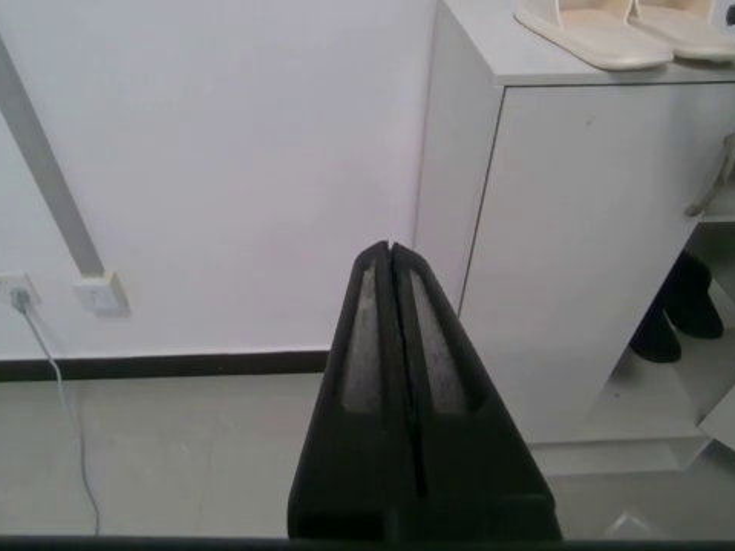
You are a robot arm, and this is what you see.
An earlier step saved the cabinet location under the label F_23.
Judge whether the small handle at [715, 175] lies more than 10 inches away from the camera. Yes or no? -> Yes.
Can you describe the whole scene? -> A black gripper with its fingers together is in front of a white wall with a dark baseboard and a pale, shiny floor. On the right is a white cabinet with cream footwear on top and dark footwear inside an open section. On the left, a cable is plugged into a wall outlet and hangs down to the floor.
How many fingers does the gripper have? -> Two fingers.
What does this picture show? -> A closed black gripper points toward a white wall and a white cabinet with footwear on and inside it.
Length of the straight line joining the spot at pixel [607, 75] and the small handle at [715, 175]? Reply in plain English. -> Measured point to point, the spot at pixel [607, 75] and the small handle at [715, 175] are 5.9 inches apart.
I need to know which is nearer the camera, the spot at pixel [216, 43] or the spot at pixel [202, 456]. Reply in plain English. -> In the comparison between the spot at pixel [216, 43] and the spot at pixel [202, 456], the closer to the camera is the spot at pixel [216, 43].
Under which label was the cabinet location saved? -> The cabinet location was saved under the label F_23.
